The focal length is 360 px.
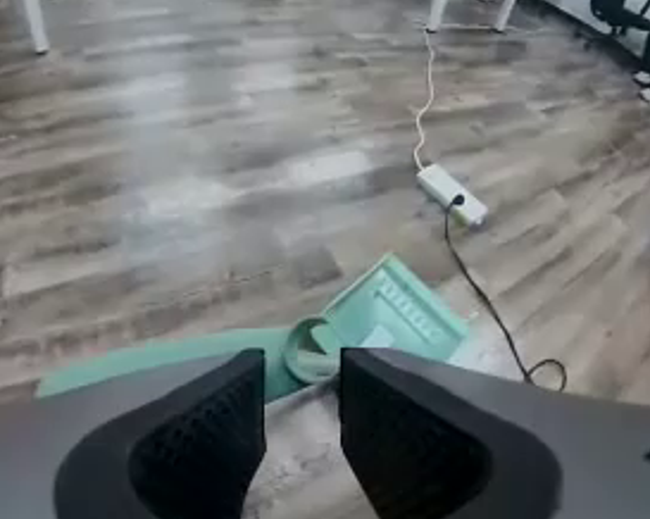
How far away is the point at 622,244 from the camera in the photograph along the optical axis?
111.6 centimetres

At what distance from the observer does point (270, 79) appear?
1278 mm

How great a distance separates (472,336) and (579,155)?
1.151 meters

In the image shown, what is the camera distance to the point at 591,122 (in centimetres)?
161.9

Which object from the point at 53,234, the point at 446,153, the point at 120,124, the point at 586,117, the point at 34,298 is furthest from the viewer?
the point at 586,117

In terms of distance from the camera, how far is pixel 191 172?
0.938m

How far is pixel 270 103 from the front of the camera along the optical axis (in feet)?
3.893

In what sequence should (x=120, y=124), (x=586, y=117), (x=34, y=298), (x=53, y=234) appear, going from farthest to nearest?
(x=586, y=117), (x=120, y=124), (x=53, y=234), (x=34, y=298)

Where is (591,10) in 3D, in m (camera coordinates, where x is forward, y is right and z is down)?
(2.517, 2.676, -2.245)

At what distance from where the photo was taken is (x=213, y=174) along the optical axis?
94.6 cm

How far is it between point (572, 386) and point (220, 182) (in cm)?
104.0

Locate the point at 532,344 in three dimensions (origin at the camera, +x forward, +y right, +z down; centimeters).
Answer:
(84.5, 50.4, 22.3)

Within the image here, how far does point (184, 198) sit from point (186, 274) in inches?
8.94

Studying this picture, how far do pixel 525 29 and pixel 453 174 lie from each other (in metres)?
2.388

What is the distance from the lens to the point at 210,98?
3.759ft

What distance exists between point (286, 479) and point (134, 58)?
154.1 cm

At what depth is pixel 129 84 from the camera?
1117mm

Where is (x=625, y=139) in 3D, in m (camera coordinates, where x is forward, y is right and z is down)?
(1.598, 1.666, -0.569)

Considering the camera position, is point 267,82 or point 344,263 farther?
point 267,82

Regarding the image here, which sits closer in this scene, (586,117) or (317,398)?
(317,398)

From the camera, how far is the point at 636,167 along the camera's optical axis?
1444 mm

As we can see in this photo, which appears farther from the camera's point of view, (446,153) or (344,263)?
(446,153)

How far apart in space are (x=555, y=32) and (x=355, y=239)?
10.999ft
